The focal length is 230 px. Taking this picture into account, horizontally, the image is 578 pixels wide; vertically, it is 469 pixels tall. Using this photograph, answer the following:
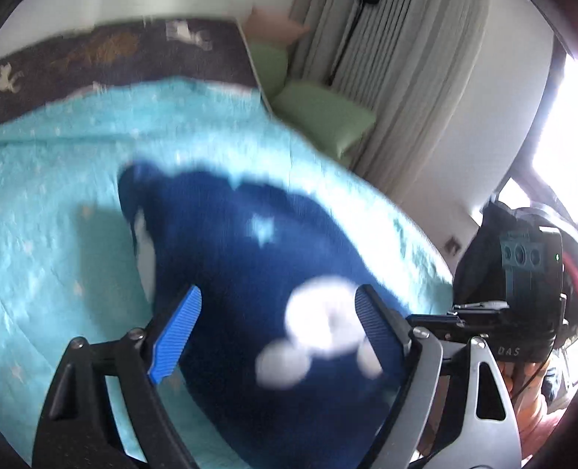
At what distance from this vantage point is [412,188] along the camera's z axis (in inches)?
43.63

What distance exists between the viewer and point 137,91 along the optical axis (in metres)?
0.572

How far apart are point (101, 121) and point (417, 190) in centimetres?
145.3

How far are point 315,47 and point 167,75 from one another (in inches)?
37.27

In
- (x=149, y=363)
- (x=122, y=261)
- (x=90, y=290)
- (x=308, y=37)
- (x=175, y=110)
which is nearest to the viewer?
(x=149, y=363)

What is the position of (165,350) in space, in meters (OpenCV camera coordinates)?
(-0.047, 0.046, 0.070)

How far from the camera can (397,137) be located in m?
1.024

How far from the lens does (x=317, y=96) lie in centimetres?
104.2

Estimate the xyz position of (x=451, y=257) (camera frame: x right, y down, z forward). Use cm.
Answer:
(93.6, 14.0, 105.6)

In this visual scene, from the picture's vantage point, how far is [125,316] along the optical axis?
0.578 feet

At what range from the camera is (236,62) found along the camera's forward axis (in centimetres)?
87.3

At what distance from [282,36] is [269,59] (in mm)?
199

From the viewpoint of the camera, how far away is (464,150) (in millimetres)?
830

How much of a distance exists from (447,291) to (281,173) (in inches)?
21.14

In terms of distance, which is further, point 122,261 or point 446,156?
point 446,156

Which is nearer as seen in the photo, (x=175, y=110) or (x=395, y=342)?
(x=395, y=342)

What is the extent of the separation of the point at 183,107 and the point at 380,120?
3.179ft

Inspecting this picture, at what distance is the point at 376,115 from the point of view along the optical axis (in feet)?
3.431

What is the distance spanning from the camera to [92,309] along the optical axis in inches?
6.38

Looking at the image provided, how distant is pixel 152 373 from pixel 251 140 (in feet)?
2.186

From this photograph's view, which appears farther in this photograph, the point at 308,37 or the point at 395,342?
the point at 308,37

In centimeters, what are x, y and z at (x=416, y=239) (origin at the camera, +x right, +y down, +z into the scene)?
(34.7, 1.6, 54.9)

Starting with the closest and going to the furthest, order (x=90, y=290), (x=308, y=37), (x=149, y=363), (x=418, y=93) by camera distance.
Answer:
(x=149, y=363) → (x=90, y=290) → (x=418, y=93) → (x=308, y=37)
